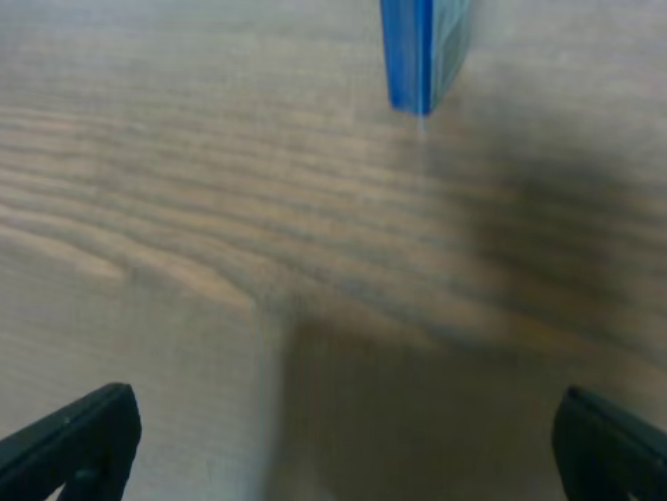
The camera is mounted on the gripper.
> How far forward must the end effector still travel before its fingertips come level with the blue Oreo pack?
In the gripper's forward direction, the gap from the tips to the blue Oreo pack measures 10.2 centimeters.
> Check: the blue Oreo pack lies to the left of the end effector?
no
